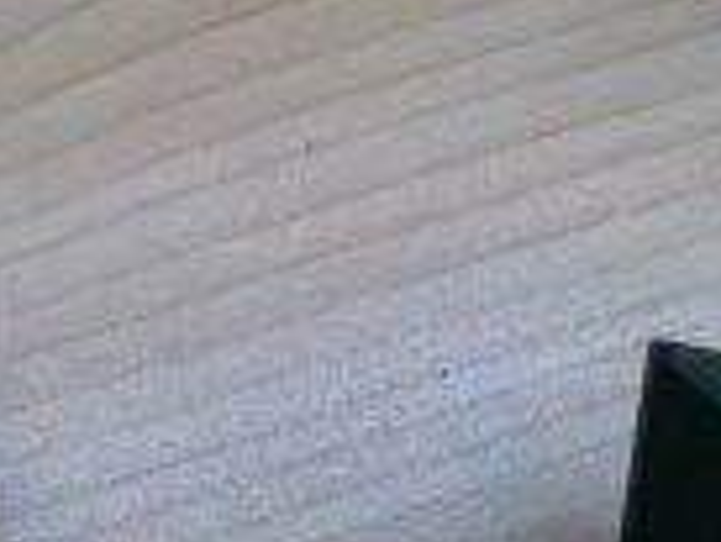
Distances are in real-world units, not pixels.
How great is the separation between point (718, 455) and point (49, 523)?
60 millimetres

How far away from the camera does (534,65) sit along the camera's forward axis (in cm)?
14.9

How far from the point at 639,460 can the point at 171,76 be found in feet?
0.242

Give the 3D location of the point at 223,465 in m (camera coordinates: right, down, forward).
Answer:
(-0.014, 0.019, 0.113)

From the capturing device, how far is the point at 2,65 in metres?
0.136

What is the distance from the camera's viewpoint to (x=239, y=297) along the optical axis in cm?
12.4

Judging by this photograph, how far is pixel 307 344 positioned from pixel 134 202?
0.085 feet

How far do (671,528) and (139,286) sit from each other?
60mm

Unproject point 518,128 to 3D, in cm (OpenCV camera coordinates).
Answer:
(1.8, -1.7, 14.3)

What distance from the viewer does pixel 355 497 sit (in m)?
0.114

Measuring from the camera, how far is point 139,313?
12.1 cm

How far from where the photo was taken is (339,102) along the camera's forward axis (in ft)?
0.461

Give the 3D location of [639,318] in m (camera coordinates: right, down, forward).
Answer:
(0.029, 0.005, 0.130)

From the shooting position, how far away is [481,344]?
125mm

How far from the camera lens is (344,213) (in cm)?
13.2

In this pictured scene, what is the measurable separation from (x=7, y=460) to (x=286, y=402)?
0.095ft

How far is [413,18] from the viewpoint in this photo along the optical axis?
0.492 feet
